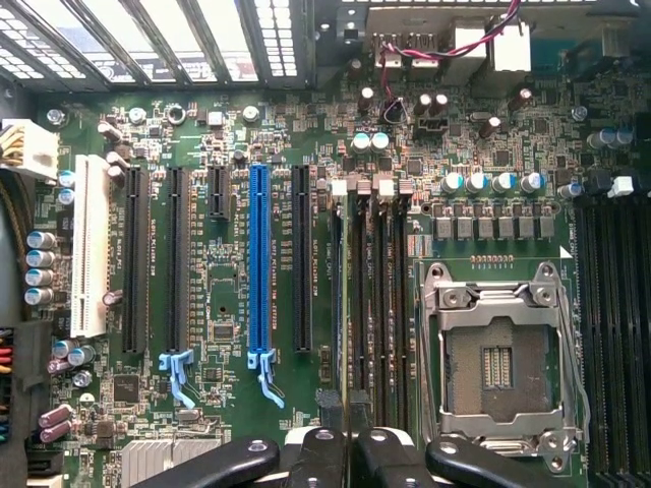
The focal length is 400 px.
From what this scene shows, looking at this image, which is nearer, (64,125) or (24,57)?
(24,57)

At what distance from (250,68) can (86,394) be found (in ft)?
0.585

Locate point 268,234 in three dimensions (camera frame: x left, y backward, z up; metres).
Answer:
(0.028, -0.198, 0.007)

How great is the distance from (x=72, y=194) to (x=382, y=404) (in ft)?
0.604

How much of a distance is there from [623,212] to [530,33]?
102 mm

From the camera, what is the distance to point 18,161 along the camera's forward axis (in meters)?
0.180

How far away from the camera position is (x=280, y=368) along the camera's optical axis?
0.199m

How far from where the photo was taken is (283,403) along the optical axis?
0.182 m

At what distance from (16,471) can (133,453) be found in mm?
44

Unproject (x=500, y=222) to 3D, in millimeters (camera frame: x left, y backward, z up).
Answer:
(-88, -200, 13)

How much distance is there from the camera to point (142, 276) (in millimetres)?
196

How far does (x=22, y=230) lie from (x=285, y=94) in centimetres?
14.8

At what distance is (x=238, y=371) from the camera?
19.8cm

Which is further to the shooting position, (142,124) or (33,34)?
(142,124)

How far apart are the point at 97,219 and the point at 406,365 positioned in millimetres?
168

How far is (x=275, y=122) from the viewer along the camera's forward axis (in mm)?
208

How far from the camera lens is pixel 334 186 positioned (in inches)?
7.36

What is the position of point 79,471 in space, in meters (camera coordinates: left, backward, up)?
(0.120, -0.193, -0.109)

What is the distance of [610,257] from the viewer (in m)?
0.202

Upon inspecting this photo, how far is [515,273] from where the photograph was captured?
20.3 centimetres

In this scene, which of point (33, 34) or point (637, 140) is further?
point (637, 140)
